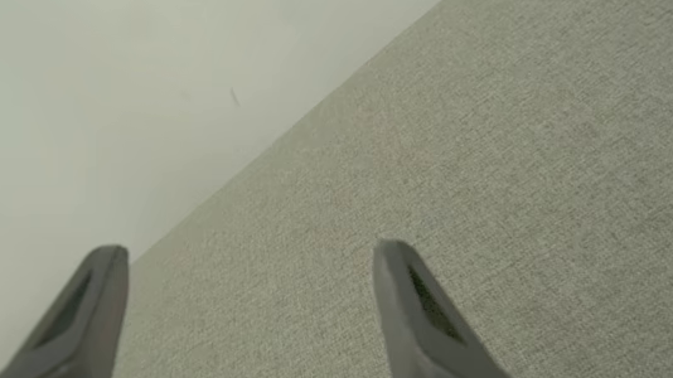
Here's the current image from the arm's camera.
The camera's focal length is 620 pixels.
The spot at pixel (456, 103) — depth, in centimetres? Approximately 31.6 centimetres
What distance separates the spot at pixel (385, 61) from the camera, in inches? Approximately 16.8 inches
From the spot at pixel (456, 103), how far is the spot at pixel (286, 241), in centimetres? Approximately 11.2 centimetres
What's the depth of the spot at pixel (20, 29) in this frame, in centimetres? Approximately 55.5 centimetres
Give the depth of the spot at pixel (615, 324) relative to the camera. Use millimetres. Approximately 187 millimetres
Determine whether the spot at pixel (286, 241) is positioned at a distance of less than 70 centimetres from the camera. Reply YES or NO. YES
